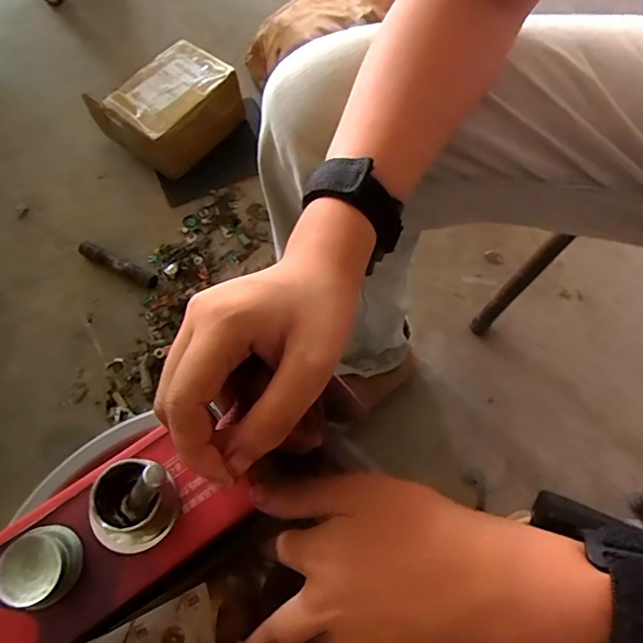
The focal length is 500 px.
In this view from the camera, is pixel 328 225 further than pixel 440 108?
No

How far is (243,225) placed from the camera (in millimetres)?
868

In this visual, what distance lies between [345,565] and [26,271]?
82.6cm

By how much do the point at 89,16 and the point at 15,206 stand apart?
523 millimetres

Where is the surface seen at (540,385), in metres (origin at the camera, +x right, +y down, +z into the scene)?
(0.325, 0.095, 0.746)

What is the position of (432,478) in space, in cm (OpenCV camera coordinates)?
(15.2, 21.6, 69.2)

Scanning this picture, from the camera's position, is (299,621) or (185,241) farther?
(185,241)

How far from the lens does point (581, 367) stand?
75.9cm

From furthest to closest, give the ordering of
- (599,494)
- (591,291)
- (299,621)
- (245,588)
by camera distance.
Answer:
(591,291) → (599,494) → (245,588) → (299,621)

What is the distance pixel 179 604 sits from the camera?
25.7 centimetres

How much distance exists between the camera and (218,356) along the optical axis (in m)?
0.21

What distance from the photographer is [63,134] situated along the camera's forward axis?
97.9 centimetres

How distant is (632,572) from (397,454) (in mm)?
500

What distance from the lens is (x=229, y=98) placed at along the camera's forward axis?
0.87 meters

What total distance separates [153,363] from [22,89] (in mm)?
722

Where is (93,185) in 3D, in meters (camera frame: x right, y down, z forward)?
(-0.416, -0.247, 0.909)

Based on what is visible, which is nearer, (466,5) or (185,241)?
(466,5)

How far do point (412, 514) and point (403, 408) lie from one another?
1.615ft

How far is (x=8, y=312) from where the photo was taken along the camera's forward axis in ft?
2.69

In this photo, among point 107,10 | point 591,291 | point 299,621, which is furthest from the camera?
point 107,10

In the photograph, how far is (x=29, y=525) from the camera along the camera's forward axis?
0.909 ft

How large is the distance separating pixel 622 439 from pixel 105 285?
0.82m

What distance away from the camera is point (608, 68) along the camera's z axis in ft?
1.14
